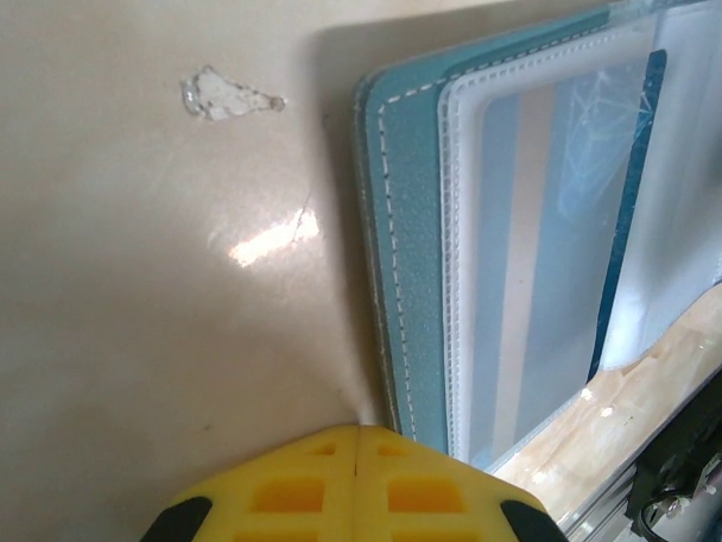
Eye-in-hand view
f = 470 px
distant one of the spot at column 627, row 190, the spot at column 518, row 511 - The spot at column 627, row 190
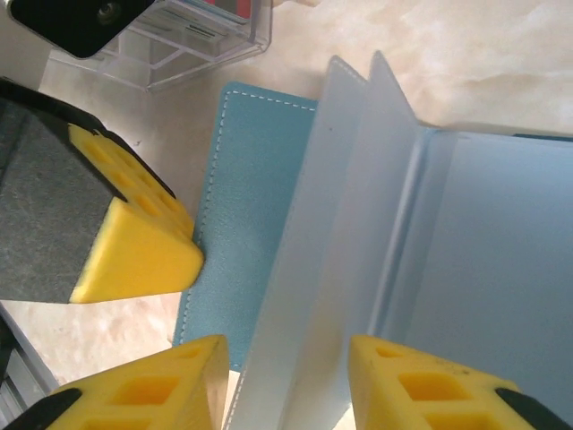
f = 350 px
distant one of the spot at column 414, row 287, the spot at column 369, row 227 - The spot at column 414, row 287
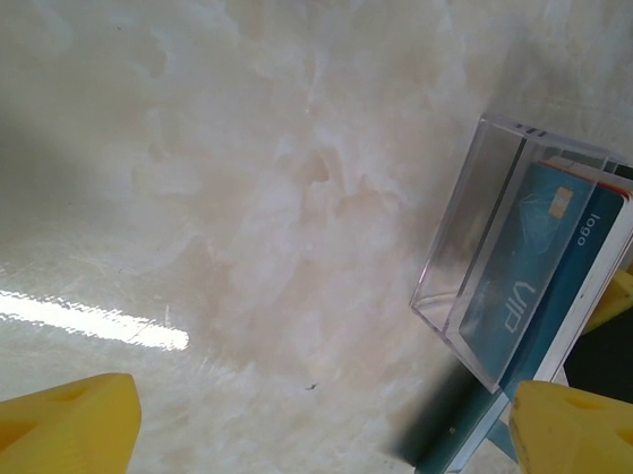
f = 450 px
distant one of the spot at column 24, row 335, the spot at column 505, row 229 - The spot at column 505, row 229
